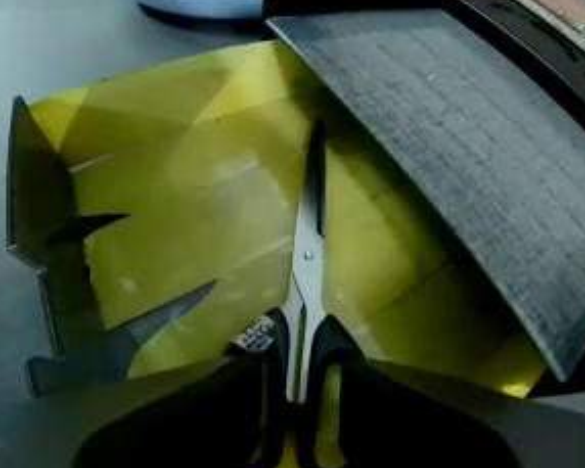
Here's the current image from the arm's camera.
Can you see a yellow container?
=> yes
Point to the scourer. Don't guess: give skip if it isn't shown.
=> skip
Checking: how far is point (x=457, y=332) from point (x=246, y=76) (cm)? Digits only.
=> 17.1
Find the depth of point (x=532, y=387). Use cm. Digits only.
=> 8.1
